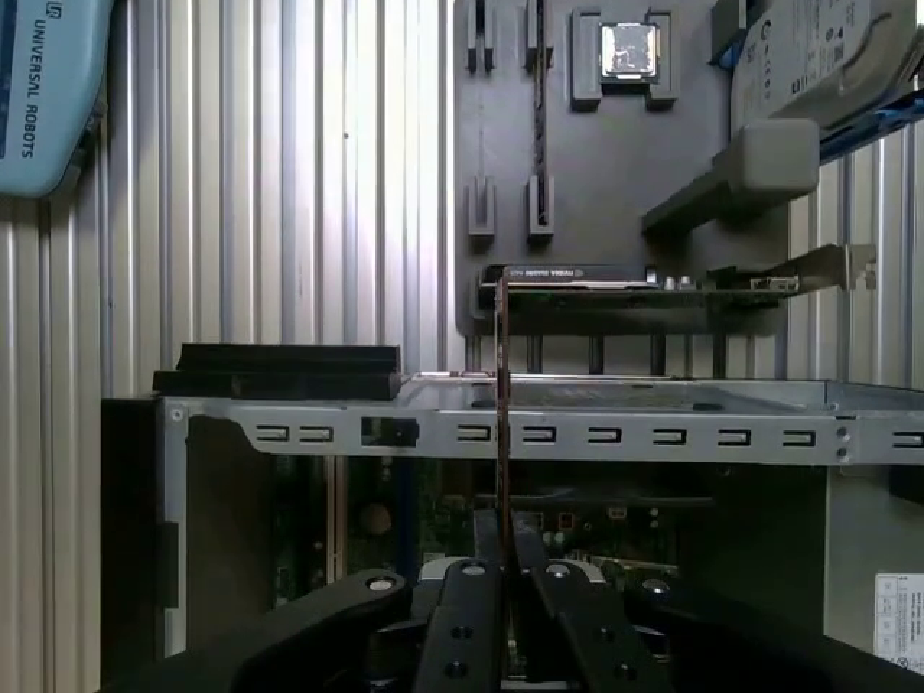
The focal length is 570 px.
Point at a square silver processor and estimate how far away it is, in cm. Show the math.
Location: (627, 42)
Edge pixels: (601, 52), (657, 52)
Span in pixels = 657 − 601 = 56 px
Physical span ≈ 3.4 cm
Distance = focal length × physical span ÷ span in pixels = 570 × 3.4 ÷ 56 = 34.6 cm
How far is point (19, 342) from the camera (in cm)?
36.6
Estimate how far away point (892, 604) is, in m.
0.208
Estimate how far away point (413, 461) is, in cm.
35.2
